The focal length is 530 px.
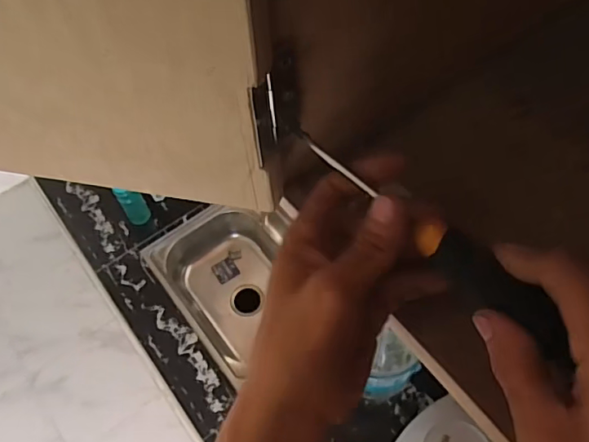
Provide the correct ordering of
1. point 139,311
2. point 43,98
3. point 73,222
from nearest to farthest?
point 43,98, point 139,311, point 73,222

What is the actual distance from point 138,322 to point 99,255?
0.956ft

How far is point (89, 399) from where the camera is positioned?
2.39 meters

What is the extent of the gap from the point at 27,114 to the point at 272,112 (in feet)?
0.48

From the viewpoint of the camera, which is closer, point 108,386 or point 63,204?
point 63,204

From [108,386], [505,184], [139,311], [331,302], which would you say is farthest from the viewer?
[108,386]

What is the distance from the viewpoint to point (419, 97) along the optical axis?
0.41 m

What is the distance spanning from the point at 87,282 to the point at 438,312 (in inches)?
105.83

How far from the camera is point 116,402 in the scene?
243.7cm

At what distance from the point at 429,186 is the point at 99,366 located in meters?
2.38

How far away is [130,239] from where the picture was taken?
182.6 cm

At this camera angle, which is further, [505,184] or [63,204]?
[63,204]

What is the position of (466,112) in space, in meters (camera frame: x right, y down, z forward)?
(0.130, -0.082, 0.401)

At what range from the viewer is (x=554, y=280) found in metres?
0.22

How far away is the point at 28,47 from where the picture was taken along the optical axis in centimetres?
26.1

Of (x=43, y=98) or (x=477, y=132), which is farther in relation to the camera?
(x=477, y=132)

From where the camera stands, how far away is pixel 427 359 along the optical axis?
309 millimetres

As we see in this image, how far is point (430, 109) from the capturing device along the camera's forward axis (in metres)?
0.40

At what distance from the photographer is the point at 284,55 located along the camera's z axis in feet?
0.88

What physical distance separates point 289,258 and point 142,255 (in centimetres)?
155.1

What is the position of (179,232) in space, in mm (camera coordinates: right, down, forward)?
(-389, 37, 1800)

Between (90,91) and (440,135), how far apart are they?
0.793ft

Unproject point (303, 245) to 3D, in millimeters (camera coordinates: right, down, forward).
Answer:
(5, 13, 278)
